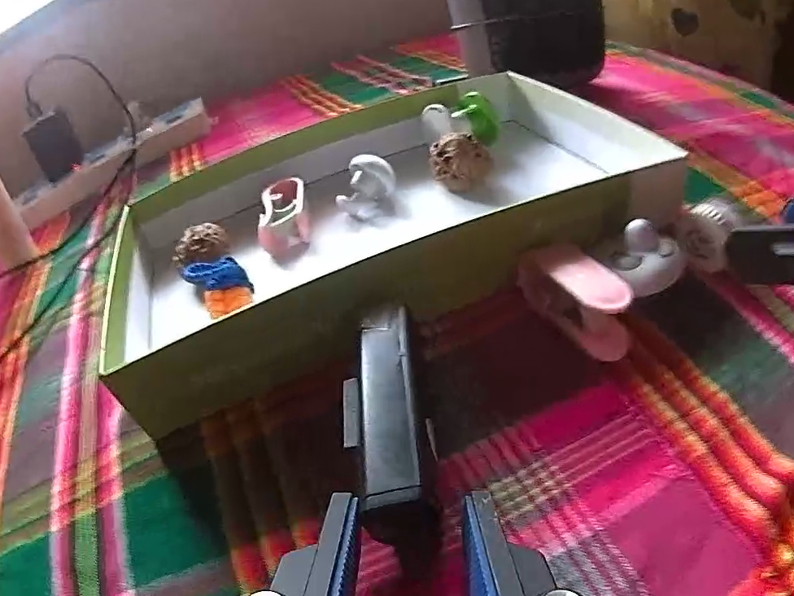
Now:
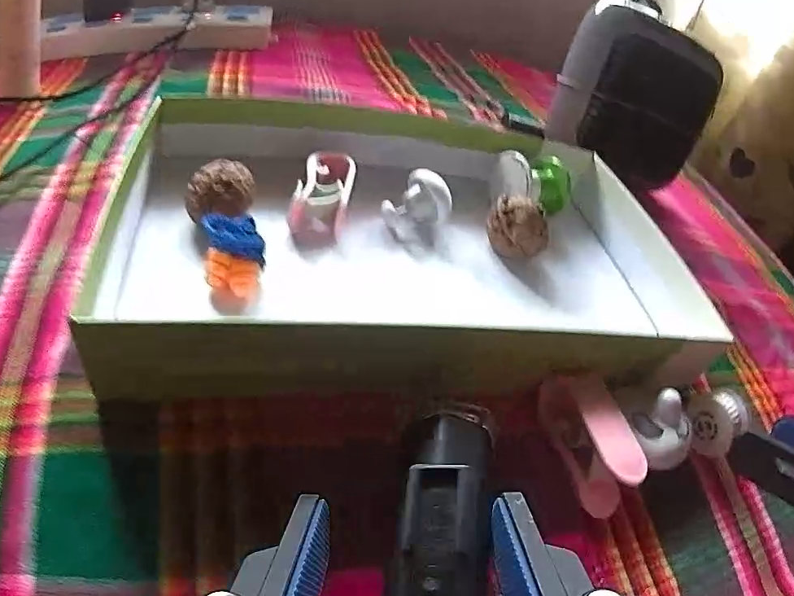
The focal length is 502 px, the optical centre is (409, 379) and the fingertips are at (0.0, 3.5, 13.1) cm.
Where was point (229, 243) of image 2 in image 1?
[210, 277]
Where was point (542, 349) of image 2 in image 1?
[495, 238]
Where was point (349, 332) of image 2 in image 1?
[307, 291]
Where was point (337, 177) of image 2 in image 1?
[291, 197]
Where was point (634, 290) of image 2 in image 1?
[591, 162]
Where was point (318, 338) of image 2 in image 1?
[295, 305]
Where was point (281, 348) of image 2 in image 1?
[265, 328]
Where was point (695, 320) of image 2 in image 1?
[642, 154]
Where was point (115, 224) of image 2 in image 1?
[123, 307]
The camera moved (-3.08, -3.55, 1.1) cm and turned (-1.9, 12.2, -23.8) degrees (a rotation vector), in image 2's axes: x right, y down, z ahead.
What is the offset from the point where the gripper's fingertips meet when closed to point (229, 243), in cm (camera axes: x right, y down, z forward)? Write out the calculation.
In image 1: (210, 277)
Lens distortion: significant, but it mostly cancels in the depth
With the camera's turn undone = (210, 277) rotated by (1.9, -12.2, 23.8) degrees = (145, 144)
Shift in y = 144 - 243 = -99 px
Pixels from centre = 144 - 379 = -235 px
Depth = (focal length * move down - pixels from centre * move ahead) / shift = (502 * (-3.55) - (-235) * 1.1) / (-99) = (-1782.1 - (-258.5)) / (-99) = -1523.6 / (-99) = 15.4 cm
Right of the camera: about -6.0 cm
Down from the camera: about -4.5 cm
From the fingertips = (right, down, depth) - fingertips = (-6.0, -4.5, 15.4) - (0.0, 3.5, 13.1) = (-6.0, -8.0, 2.3) cm
If I closed now, would that point be between the fingertips? no
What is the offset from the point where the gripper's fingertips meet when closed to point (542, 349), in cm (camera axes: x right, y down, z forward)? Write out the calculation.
In image 1: (495, 238)
Lens distortion: small
With the camera's turn undone = (495, 238) rotated by (1.9, -12.2, 23.8) degrees = (443, 248)
Shift in y = 248 - 349 = -101 px
Pixels from centre = 248 - 379 = -131 px
Depth = (focal length * move down - pixels from centre * move ahead) / shift = (502 * (-3.55) - (-131) * 1.1) / (-101) = (-1782.1 - (-144.1)) / (-101) = -1638 / (-101) = 16.2 cm
Right of the camera = (x - centre x) * depth / focal length = (542 - 409) * 16.2 / 502 = 4.3 cm
Down from the camera = (y - centre y) * depth / focal length = (349 - 379) * 16.2 / 502 = -1.0 cm
From the fingertips = (right, down, depth) - fingertips = (4.3, -1.0, 16.2) - (0.0, 3.5, 13.1) = (4.3, -4.5, 3.1) cm
If I closed now, would that point be between the fingertips? no
